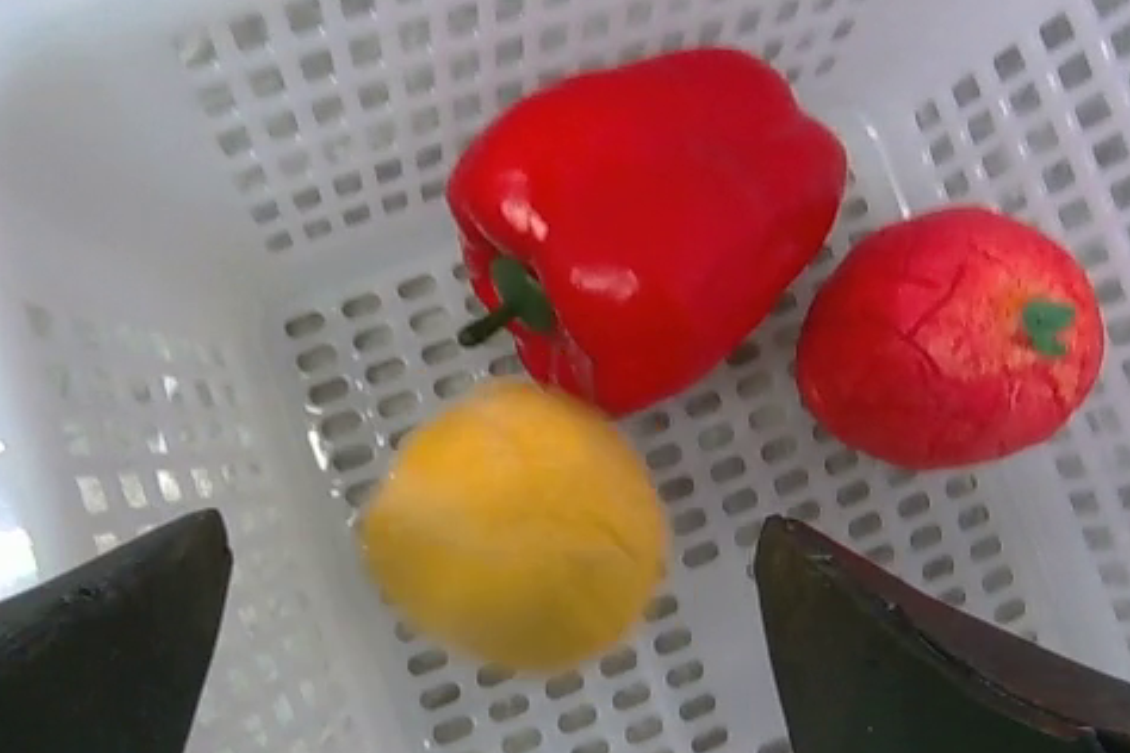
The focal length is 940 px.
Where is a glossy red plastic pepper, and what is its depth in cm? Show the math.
Location: (647, 218)
Edge pixels: (533, 95), (755, 329)
Span in the image = √((755 − 533)² + (329 − 95)²) = 323 px
Physical span ≈ 7.1 cm
Distance from the camera = focal length × physical span ÷ span in the image = 940 × 7.1 ÷ 323 = 20.7 cm
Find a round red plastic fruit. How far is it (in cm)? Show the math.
Location: (950, 337)
Edge pixels: (916, 215), (977, 460)
Span in the image = √((977 − 916)² + (460 − 215)²) = 252 px
Physical span ≈ 5.9 cm
Distance from the camera = focal length × physical span ÷ span in the image = 940 × 5.9 ÷ 252 = 22.0 cm
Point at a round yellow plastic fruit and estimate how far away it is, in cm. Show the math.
Location: (528, 480)
Edge pixels: (395, 454), (647, 608)
Span in the image = √((647 − 395)² + (608 − 454)²) = 295 px
Physical span ≈ 6.3 cm
Distance from the camera = focal length × physical span ÷ span in the image = 940 × 6.3 ÷ 295 = 20.1 cm
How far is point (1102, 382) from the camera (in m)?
0.239
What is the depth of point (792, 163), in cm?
20.7
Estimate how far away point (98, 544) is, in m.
0.152
